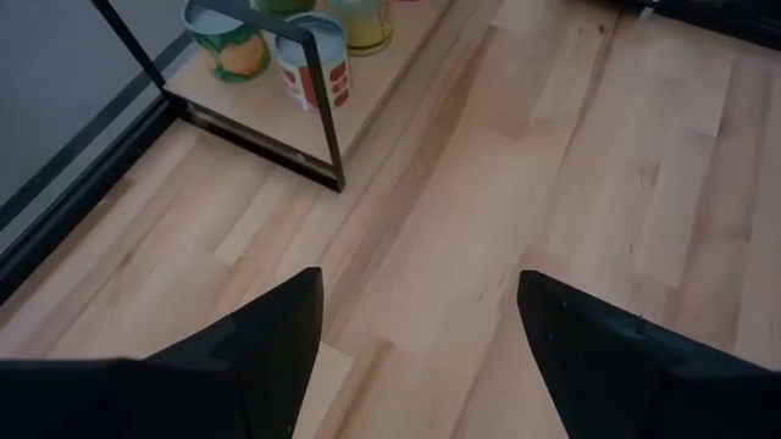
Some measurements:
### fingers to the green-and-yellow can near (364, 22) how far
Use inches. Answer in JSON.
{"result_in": 13.3}

